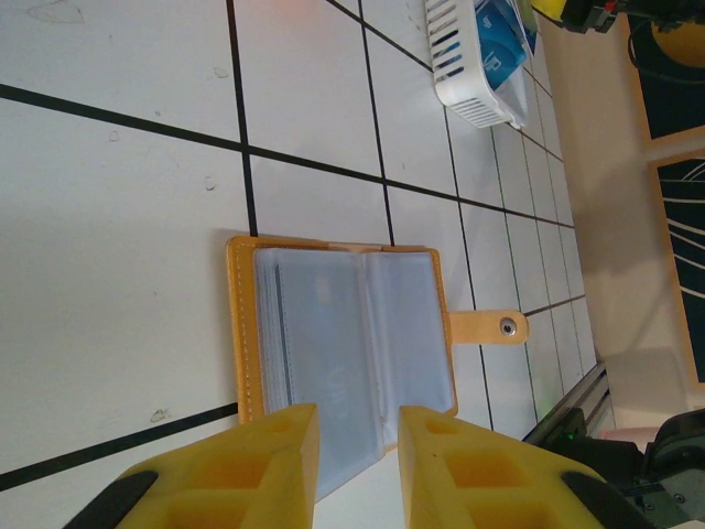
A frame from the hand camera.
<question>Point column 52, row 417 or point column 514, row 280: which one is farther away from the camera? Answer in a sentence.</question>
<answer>Between point column 52, row 417 and point column 514, row 280, the object deeper in the scene is point column 514, row 280.</answer>
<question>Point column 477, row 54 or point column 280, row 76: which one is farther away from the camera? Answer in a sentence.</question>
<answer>Between point column 477, row 54 and point column 280, row 76, the object deeper in the scene is point column 477, row 54.</answer>
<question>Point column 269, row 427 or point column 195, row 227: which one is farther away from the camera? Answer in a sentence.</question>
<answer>Between point column 269, row 427 and point column 195, row 227, the object deeper in the scene is point column 195, row 227.</answer>
